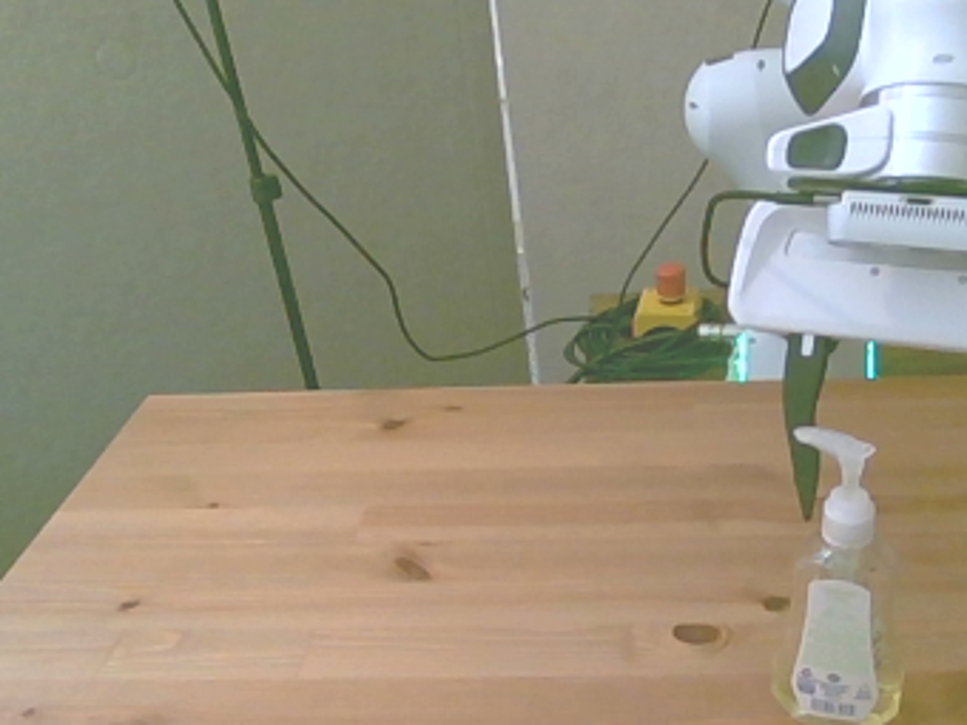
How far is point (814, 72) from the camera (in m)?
0.62
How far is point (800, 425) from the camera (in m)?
0.60
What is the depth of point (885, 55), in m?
0.57
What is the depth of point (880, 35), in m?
0.57
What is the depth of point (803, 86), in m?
0.64
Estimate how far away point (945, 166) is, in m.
0.55
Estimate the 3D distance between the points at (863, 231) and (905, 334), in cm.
5.9
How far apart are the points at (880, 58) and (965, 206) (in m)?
0.09
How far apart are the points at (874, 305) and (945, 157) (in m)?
0.08
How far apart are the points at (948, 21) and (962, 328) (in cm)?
15.0
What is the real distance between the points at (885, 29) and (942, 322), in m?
0.15
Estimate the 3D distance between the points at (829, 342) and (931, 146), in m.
0.11
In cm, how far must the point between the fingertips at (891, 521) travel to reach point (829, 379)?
8.4
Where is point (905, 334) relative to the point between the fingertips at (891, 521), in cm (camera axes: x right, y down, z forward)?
0.2, -9.9, -2.3
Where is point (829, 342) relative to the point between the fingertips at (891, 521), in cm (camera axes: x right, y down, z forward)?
-3.5, -9.6, -0.6
